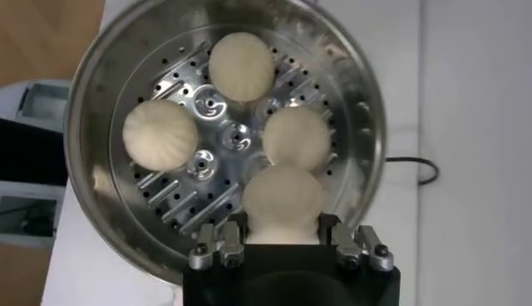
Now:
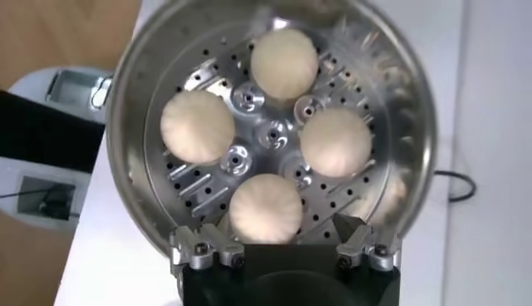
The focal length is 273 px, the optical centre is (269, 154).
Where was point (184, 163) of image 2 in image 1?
[150, 172]
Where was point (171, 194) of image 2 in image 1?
[141, 203]
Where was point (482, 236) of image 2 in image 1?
[451, 216]
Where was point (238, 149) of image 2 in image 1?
[203, 153]
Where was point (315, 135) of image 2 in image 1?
[276, 135]
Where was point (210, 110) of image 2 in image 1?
[171, 118]
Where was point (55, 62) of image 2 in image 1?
[26, 77]
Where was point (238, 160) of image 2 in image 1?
[205, 165]
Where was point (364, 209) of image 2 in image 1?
[330, 201]
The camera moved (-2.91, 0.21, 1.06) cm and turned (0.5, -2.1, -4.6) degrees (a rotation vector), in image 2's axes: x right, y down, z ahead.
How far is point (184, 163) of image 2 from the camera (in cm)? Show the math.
Same point in image 1: (150, 172)
Lens distortion: small
With the camera's turn undone = (150, 172) rotated by (-0.5, 2.1, 4.6) degrees = (161, 165)
Shift in x = 161 − 184 = -23 px
Pixels from centre = 161 − 269 = -108 px
Depth = (focal length × move right − pixels from centre × move ahead) ÷ shift = (273 × (-2.91) − (-108) × 1.06) ÷ (-23) = (-794.43 − (-114.48)) ÷ (-23) = -679.95 ÷ (-23) = 29.6 cm
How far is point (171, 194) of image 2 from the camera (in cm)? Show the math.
Same point in image 1: (141, 203)
Lens distortion: small
With the camera's turn undone = (141, 203) rotated by (-0.5, 2.1, 4.6) degrees = (149, 195)
Shift in x = 149 − 171 = -22 px
Pixels from centre = 149 − 269 = -120 px
Depth = (focal length × move right − pixels from centre × move ahead) ÷ shift = (273 × (-2.91) − (-120) × 1.06) ÷ (-22) = (-794.43 − (-127.2)) ÷ (-22) = -667.23 ÷ (-22) = 30.3 cm
